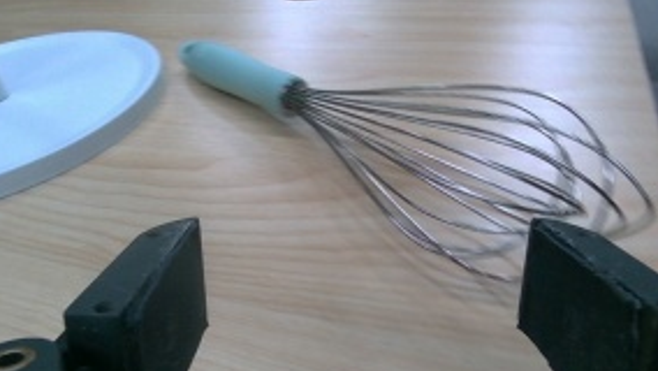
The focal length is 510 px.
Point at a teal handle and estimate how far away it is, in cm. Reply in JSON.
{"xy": [228, 68], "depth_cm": 28.4}
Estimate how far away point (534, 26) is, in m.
0.333
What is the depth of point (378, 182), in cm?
22.3
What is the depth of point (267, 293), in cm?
18.1
